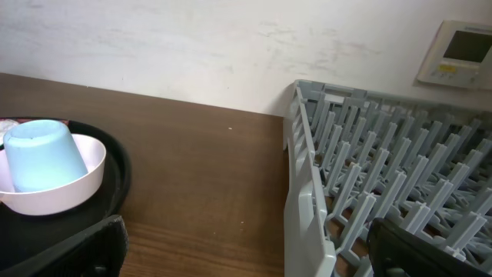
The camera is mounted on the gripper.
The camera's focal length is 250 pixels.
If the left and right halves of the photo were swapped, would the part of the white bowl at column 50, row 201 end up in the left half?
No

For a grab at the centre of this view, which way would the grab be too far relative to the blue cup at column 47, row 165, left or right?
Right

